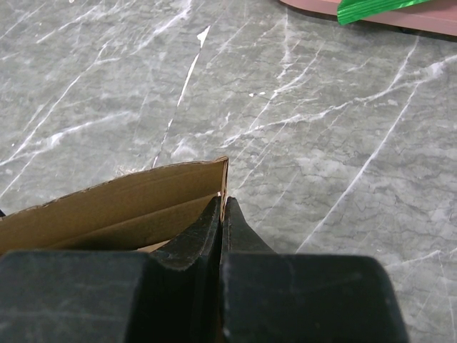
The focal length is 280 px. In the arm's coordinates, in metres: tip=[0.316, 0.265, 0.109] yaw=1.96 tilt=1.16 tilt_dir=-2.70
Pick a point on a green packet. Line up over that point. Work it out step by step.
Green packet: pixel (351, 10)
Going straight down, the gripper lands at: (243, 223)
Offset right in the image ≈ 0.100 m
Offset up in the image ≈ 0.177 m
Image right, in the arm's axes = (cos(yaw), sin(yaw)) = (cos(1.96), sin(1.96)) = (-0.379, 0.925)
Image up, in the arm's axes = (-sin(yaw), cos(yaw)) = (-0.925, -0.379)
Move = offset right × image right + offset up × image up = 0.100 × (-0.379, 0.925) + 0.177 × (-0.925, -0.379) = (-0.202, 0.025) m
Goal = tip + move = (0.316, 0.265) + (-0.202, 0.025) = (0.114, 0.290) m
Distance to move = √((-0.202)² + 0.025²) = 0.204 m
Lined up already (within 0.02 m)? 0.204 ≥ 0.02, so no
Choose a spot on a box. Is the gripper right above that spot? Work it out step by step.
Box: pixel (138, 210)
Going straight down, the gripper lands at: (243, 223)
Offset right in the image ≈ -0.050 m
Offset up in the image ≈ -0.001 m
Image right, in the arm's axes = (cos(yaw), sin(yaw)) = (cos(1.96), sin(1.96)) = (-0.379, 0.925)
Image up, in the arm's axes = (-sin(yaw), cos(yaw)) = (-0.925, -0.379)
Move = offset right × image right + offset up × image up = -0.050 × (-0.379, 0.925) + (-0.001) × (-0.925, -0.379) = (0.020, -0.046) m
Goal = tip + move = (0.316, 0.265) + (0.020, -0.046) = (0.336, 0.219) m
Distance to move = √(0.020² + (-0.046)²) = 0.050 m
Lined up (within 0.02 m)? 0.050 ≥ 0.02, so no
